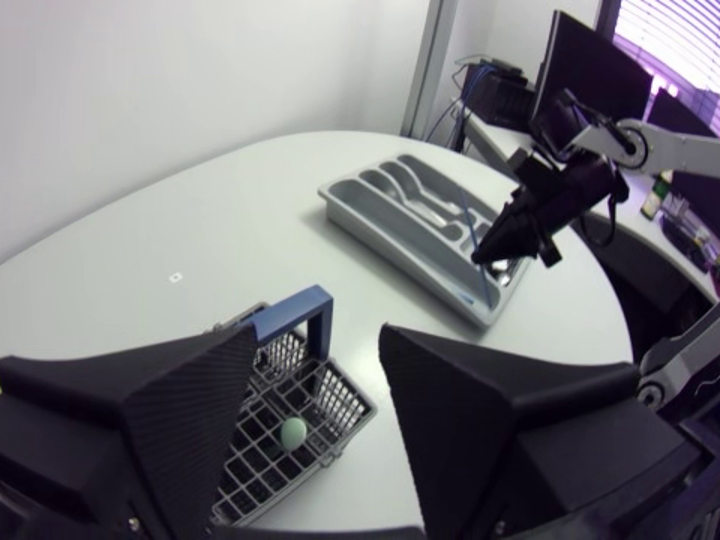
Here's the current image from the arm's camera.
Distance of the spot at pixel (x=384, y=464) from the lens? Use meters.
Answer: 0.337
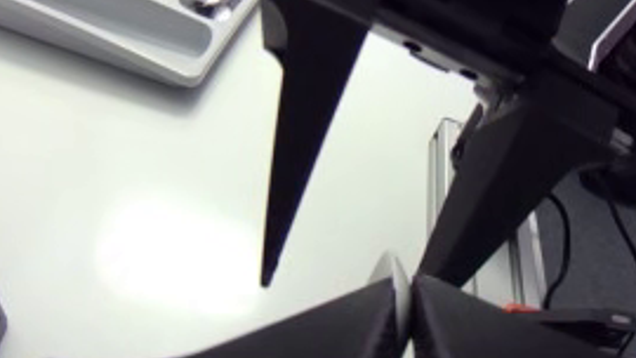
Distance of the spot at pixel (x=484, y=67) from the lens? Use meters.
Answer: 0.156
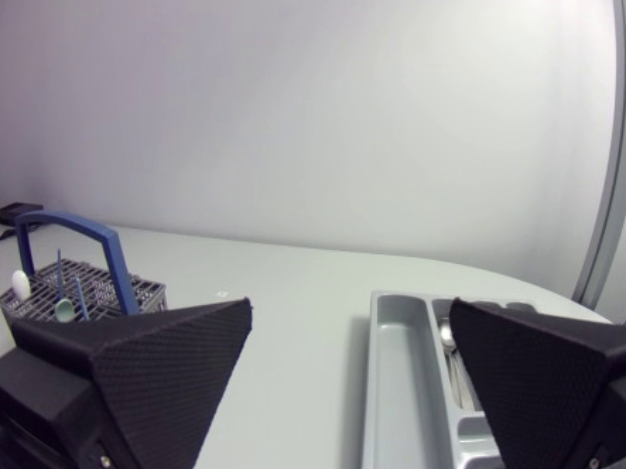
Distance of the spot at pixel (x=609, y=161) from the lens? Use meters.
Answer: 0.448
